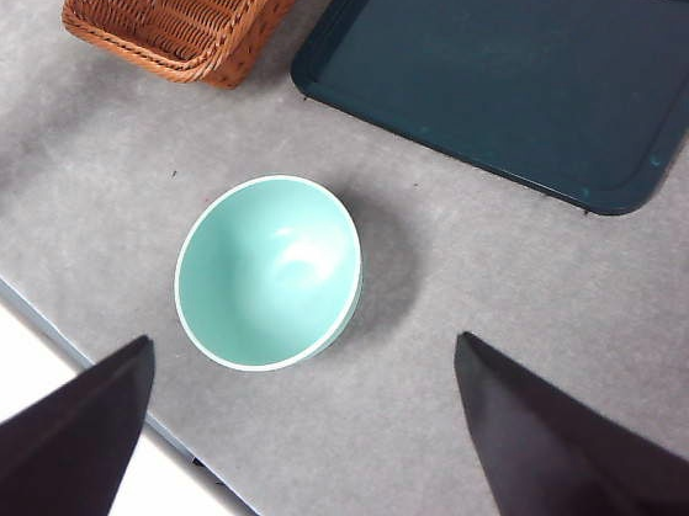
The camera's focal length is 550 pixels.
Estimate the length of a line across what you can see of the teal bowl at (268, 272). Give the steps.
Physical span ≈ 12.1 cm
Edge pixels: (268, 176), (268, 370)
Span in pixels = 370 - 176 = 194 px
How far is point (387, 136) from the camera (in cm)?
39.6
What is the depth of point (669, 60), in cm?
33.9
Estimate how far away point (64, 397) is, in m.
0.093
